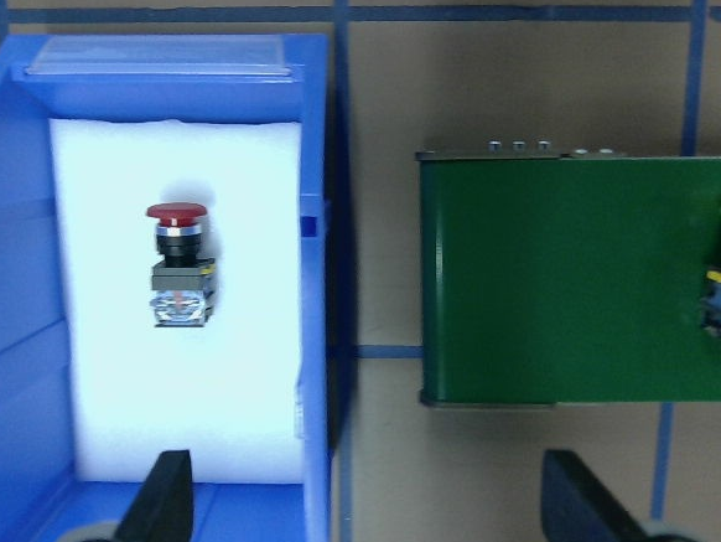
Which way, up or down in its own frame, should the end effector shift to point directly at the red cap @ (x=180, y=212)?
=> up
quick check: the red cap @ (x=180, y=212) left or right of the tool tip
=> left
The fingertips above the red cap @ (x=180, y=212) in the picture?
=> no
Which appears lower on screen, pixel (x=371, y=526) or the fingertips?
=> pixel (x=371, y=526)
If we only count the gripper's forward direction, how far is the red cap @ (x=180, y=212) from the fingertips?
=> 220 millimetres
